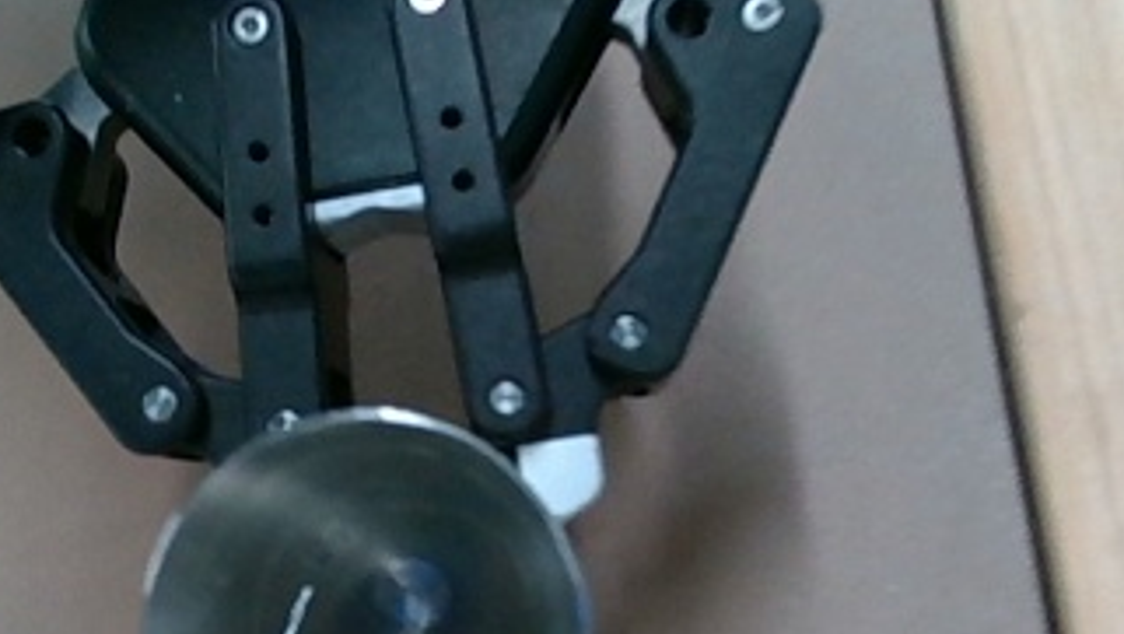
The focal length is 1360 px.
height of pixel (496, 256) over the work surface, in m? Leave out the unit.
0.107

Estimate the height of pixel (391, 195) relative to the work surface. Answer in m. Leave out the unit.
0.111

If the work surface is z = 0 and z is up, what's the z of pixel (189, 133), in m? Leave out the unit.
0.122

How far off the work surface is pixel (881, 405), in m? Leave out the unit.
0.000

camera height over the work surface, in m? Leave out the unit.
0.254

